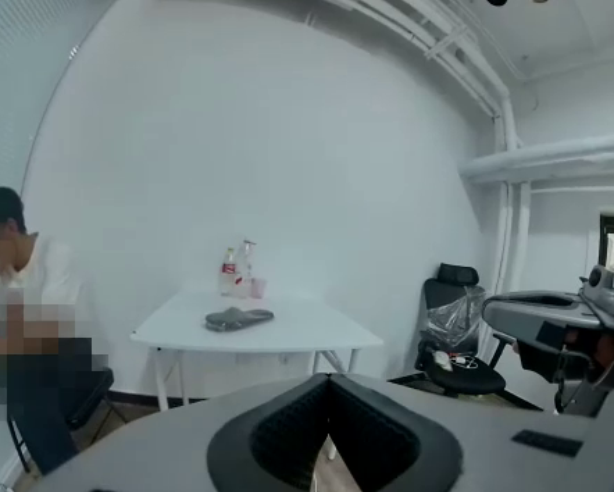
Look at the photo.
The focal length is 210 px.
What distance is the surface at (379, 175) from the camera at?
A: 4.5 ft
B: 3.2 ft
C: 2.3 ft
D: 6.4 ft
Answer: A
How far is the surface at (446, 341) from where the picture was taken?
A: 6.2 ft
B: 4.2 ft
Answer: B
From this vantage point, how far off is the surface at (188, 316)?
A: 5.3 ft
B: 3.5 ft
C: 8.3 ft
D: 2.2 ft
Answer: D
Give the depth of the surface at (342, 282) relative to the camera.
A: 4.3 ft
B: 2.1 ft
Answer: A
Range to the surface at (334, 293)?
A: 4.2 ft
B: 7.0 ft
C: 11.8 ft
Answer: A
